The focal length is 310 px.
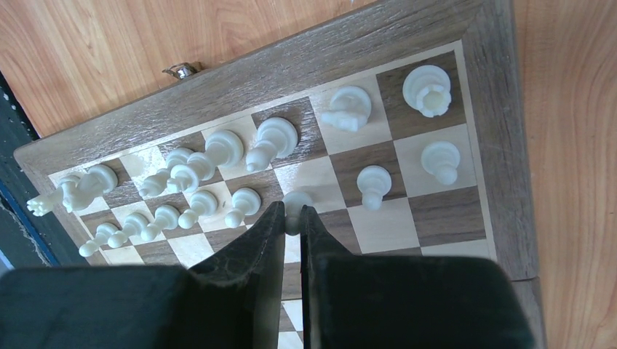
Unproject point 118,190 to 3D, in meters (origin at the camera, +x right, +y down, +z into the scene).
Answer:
(-0.117, 0.011, 0.195)

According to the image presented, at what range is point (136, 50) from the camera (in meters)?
0.179

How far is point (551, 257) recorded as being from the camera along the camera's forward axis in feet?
0.567

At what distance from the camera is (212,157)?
14.2cm

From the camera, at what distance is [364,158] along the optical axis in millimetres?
147

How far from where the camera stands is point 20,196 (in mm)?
261

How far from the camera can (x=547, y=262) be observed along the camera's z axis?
175 millimetres

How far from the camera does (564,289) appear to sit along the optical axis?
0.179 m

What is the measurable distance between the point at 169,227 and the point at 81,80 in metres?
0.109

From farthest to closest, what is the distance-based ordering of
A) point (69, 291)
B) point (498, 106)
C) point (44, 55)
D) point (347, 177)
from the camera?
point (44, 55), point (347, 177), point (498, 106), point (69, 291)

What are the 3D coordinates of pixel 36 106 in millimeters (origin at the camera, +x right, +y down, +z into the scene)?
(-187, -46, 215)

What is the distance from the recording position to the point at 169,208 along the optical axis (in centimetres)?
18.7

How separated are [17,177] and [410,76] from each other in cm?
30.9

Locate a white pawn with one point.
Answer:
[297, 200]

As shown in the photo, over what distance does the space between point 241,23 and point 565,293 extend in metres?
0.236

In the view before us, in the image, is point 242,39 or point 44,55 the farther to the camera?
point 44,55

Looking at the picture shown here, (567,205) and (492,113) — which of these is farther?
(567,205)

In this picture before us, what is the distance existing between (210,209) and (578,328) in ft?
0.761
